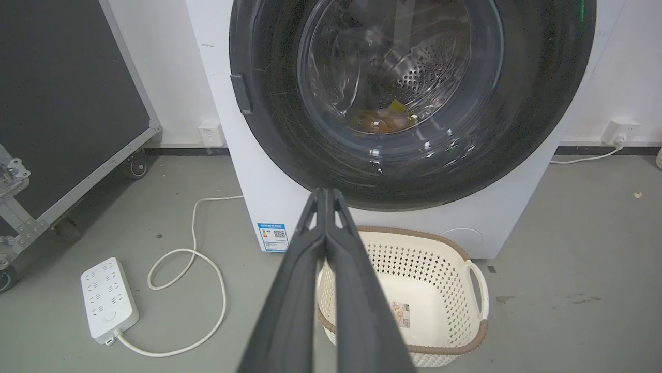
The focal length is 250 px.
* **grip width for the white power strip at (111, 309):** 0.112m
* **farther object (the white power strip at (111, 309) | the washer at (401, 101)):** The white power strip
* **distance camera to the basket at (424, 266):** 0.595m
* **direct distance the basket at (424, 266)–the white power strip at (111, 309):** 0.763m
